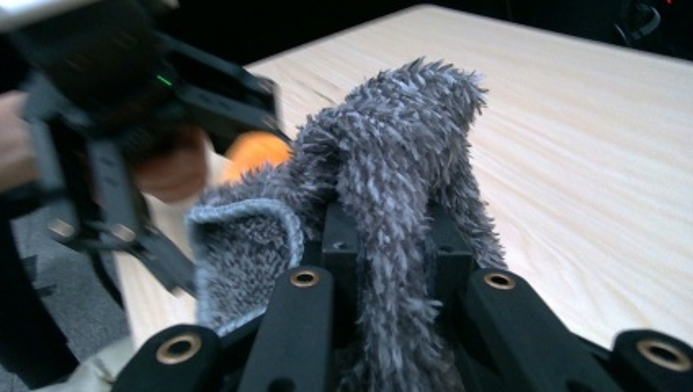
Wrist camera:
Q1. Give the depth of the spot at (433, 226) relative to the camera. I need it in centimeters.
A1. About 7.9 centimeters

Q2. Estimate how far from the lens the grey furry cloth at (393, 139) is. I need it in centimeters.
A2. About 7.8 centimeters

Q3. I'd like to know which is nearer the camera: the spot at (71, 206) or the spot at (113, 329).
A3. The spot at (71, 206)

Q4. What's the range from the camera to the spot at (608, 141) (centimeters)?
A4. About 31.6 centimeters

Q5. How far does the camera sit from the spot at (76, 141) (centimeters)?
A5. About 15.8 centimeters

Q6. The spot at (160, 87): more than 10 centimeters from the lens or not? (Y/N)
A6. Y

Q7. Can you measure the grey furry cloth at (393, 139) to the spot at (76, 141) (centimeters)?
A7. About 15.4 centimeters

